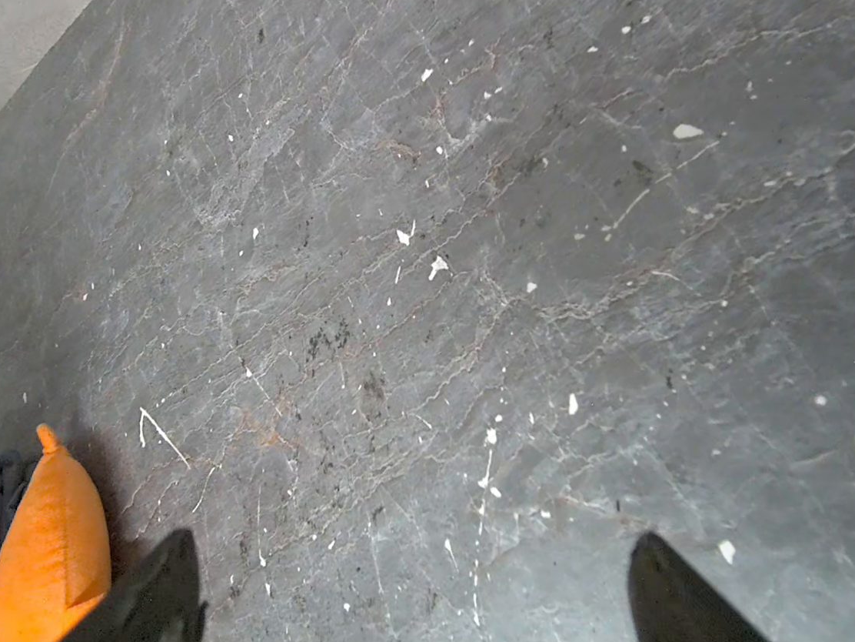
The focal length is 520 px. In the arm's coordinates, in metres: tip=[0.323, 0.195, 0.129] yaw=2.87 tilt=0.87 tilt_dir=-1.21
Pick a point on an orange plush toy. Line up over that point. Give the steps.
Orange plush toy: at (50, 574)
Where the gripper would land: (594, 461)
Gap right in the picture ≈ -0.309 m
Gap up in the picture ≈ -0.079 m
Picture right, in the arm's axes = (cos(yaw), sin(yaw)) = (cos(2.87), sin(2.87)) = (-0.963, 0.268)
Picture up, in the arm's axes = (-sin(yaw), cos(yaw)) = (-0.268, -0.963)
Move = gap right · picture right + gap up · picture up = -0.309 · (-0.963, 0.268) + (-0.079) · (-0.268, -0.963) = (0.319, -0.007) m
Target = tip + move = (0.323, 0.195) + (0.319, -0.007) = (0.642, 0.188) m
Length of the move = √(0.319² + (-0.007)²) = 0.319 m
Lined up before moving (within 0.02 m)? 0.319 ≥ 0.02, so no
